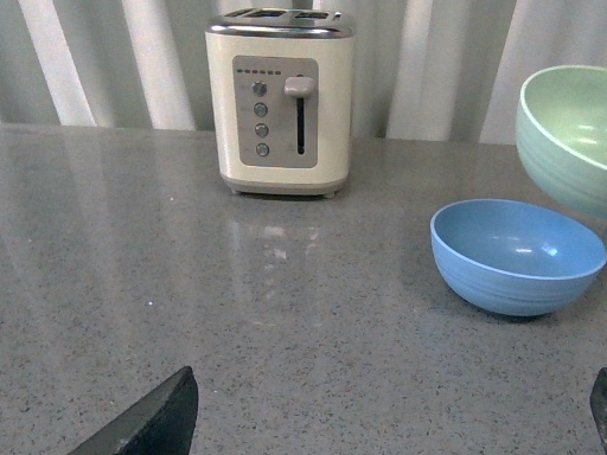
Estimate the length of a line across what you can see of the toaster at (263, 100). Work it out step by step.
Actual size ≈ 14.4 cm
Endpoints: (212, 98), (349, 104)
Size in the image = √((349 - 212)² + (104 - 98)²) = 137 px
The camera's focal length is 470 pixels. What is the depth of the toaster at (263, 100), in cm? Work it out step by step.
Distance from the camera = focal length × actual size / size in the image = 470 × 14.4 / 137 = 49.4 cm
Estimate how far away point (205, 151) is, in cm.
71.9
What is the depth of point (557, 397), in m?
0.302
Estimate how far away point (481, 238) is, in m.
0.435
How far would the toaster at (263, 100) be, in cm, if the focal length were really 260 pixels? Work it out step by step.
Distance from the camera = focal length × actual size / size in the image = 260 × 14.4 / 137 = 27.3 cm
